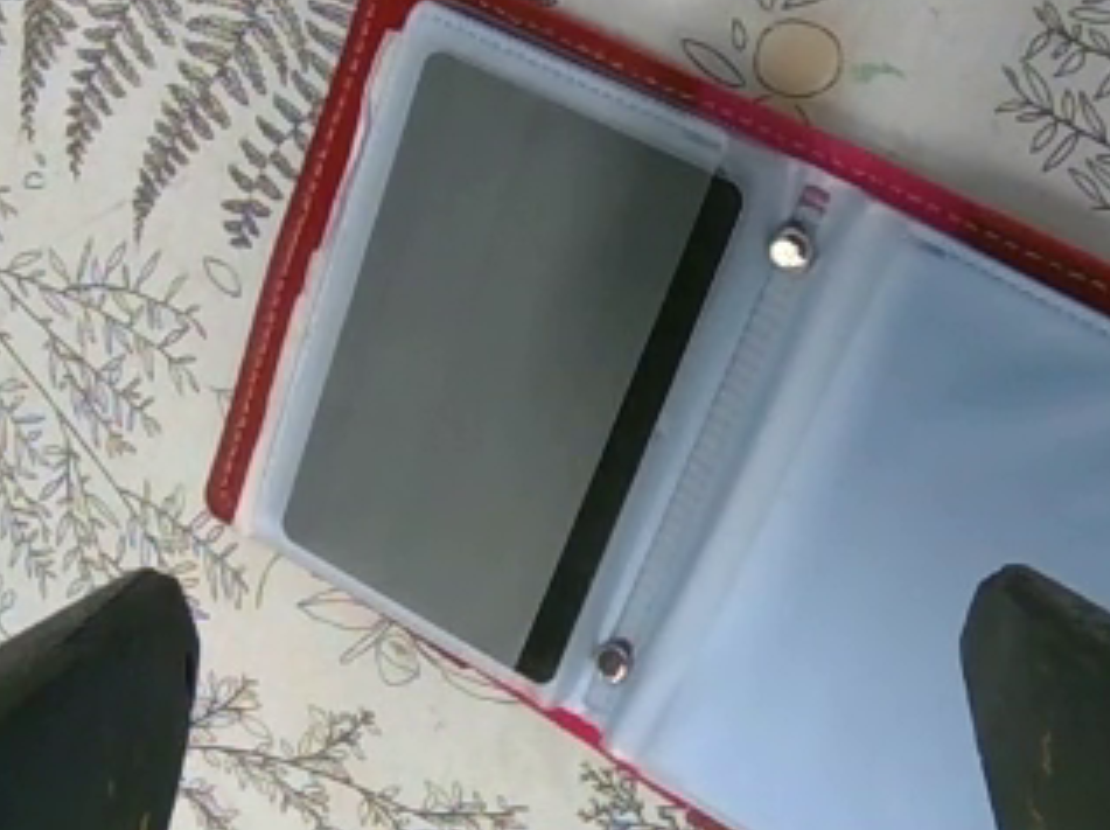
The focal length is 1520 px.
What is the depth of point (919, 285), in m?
0.204
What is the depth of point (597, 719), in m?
0.242
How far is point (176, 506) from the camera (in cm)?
28.1
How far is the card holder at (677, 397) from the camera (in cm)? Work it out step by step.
Physical size ≈ 9.9 cm
Edges: (617, 756), (892, 169)
Size in pixels = √((892 - 617)² + (756 - 169)²) = 648 px
Depth = focal length × physical size / size in pixels = 1520 × 9.9 / 648 = 23.2 cm
